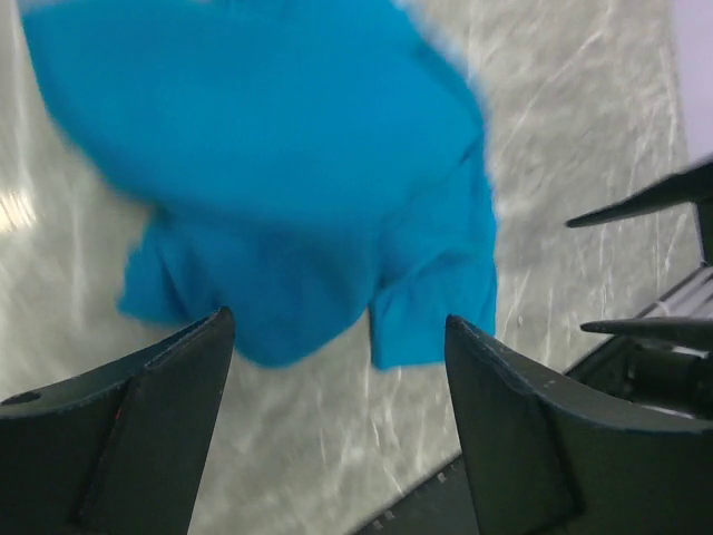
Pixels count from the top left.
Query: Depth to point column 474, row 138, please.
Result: Depth: 10.5 inches.
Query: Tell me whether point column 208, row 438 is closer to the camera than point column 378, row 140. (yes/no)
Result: yes
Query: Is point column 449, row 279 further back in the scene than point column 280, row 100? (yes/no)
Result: yes
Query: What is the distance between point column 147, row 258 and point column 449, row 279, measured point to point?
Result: It's about 7.6 inches.
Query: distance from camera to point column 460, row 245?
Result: Somewhere near 10.3 inches.
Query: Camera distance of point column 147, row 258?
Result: Maybe 8.2 inches.
